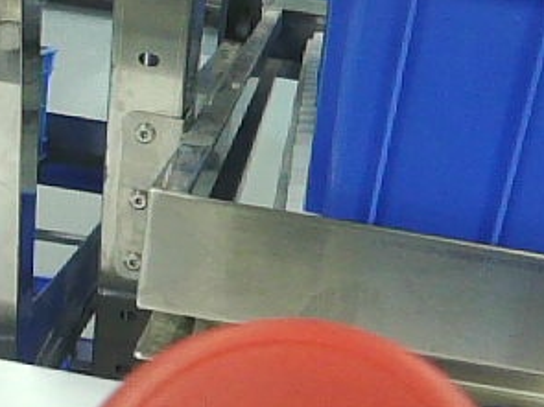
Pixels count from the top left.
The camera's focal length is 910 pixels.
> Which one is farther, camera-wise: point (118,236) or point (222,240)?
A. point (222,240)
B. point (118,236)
B
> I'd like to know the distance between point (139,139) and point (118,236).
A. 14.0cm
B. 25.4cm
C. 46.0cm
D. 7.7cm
D
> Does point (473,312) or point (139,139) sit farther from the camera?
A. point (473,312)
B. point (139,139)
B
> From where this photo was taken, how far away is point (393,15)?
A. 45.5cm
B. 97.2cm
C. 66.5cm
A
